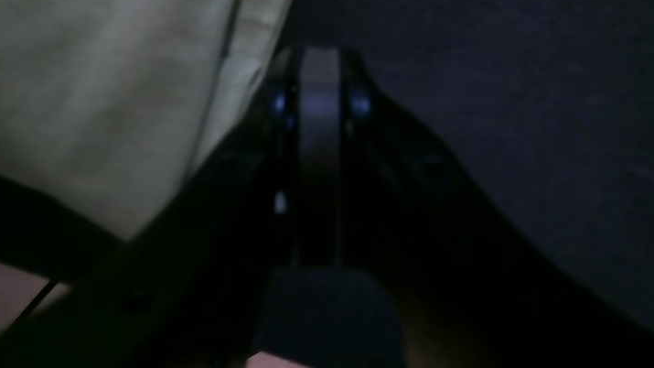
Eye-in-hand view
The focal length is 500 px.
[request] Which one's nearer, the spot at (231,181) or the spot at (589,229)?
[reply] spot at (231,181)
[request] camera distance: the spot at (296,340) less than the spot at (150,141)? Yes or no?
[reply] no
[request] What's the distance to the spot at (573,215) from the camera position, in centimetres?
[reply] 17.5
